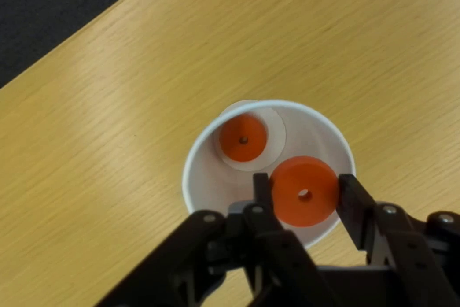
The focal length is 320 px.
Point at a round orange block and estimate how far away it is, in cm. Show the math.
Pixel: (323, 197)
Edge pixels: (303, 156), (307, 226)
Span in pixels = sqrt((307 - 303)**2 + (226 - 156)**2) = 70 px
Physical span ~ 3.6 cm
Depth = focal length * physical span / span in pixels = 320 * 3.6 / 70 = 16.5 cm
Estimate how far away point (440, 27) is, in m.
0.255
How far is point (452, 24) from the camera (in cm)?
25.5
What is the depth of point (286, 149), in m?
0.265
